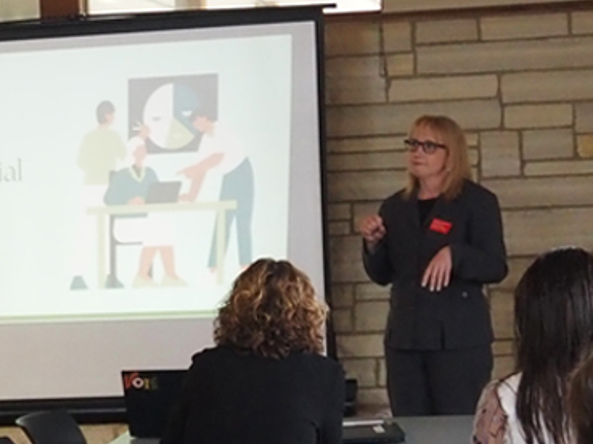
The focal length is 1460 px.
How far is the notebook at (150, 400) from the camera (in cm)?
441.0
